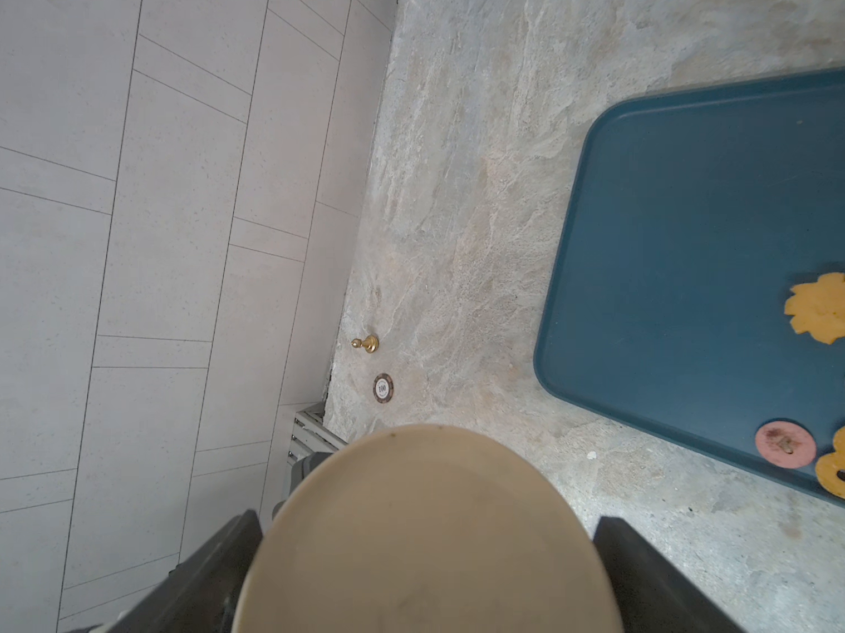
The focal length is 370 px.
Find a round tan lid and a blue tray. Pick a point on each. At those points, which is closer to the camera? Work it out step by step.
Round tan lid: pixel (484, 543), depth: about 8.1 cm
Blue tray: pixel (740, 189), depth: about 29.7 cm
Depths: 8.1 < 29.7
Closer: round tan lid
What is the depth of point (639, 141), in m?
0.347
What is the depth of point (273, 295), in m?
0.606
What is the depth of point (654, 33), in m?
0.347
